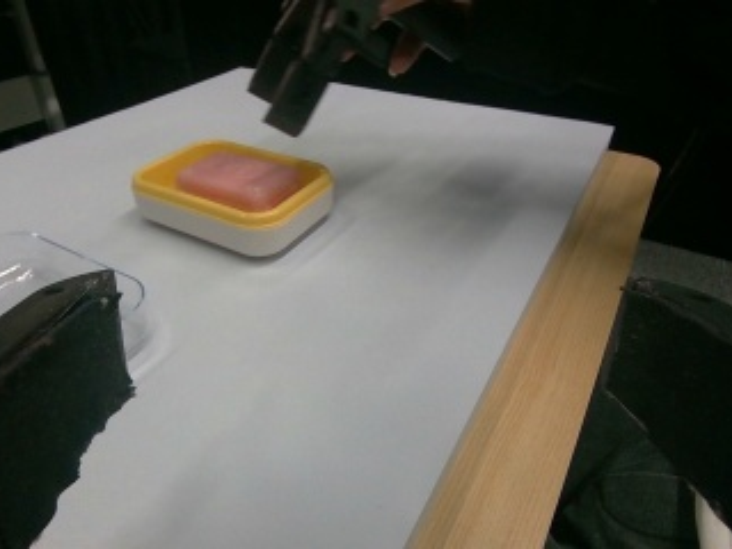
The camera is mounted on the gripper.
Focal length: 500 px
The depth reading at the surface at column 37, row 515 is 63 mm.
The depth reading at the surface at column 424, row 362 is 257 mm.
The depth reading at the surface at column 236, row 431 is 217 mm.
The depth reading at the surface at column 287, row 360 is 253 mm.
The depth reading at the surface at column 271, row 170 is 344 mm.
